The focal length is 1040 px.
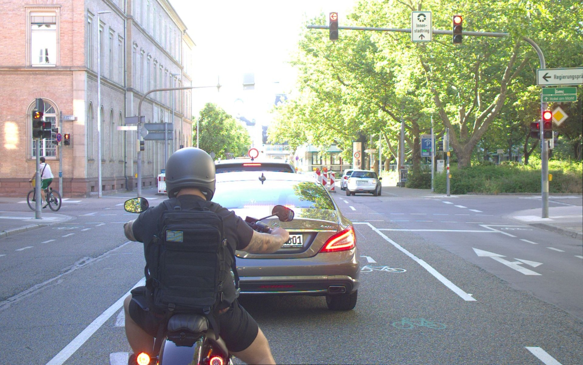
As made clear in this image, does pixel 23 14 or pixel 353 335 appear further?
pixel 23 14

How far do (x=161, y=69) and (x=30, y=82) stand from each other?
23157 millimetres

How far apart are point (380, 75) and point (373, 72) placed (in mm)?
510

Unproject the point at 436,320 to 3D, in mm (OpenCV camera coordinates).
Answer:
(1459, 1394, 10353)

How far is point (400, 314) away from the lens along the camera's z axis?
10641 millimetres

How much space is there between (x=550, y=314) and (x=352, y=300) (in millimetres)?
2111

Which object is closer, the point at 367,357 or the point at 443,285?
the point at 367,357

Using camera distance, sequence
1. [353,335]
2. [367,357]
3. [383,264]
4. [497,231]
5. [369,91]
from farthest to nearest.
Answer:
1. [369,91]
2. [497,231]
3. [383,264]
4. [353,335]
5. [367,357]

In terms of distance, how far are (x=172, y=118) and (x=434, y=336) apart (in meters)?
67.6

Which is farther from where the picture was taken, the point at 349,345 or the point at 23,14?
the point at 23,14

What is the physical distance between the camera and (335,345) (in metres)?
8.81

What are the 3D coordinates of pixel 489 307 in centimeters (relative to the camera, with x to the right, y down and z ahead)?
(216, 138, 1123)

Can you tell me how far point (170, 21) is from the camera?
250ft

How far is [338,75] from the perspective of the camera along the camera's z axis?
76159mm

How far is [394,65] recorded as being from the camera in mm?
60540

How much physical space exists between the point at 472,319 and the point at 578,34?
41753 millimetres

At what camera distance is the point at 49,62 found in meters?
48.9

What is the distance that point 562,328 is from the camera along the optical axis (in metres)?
9.97

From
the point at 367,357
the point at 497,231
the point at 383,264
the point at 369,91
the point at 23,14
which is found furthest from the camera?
the point at 369,91

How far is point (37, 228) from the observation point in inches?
1021

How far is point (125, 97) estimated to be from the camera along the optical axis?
5732 cm

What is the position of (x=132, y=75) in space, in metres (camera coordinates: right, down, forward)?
(-9.06, -5.93, 60.19)

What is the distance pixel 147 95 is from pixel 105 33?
12599 millimetres
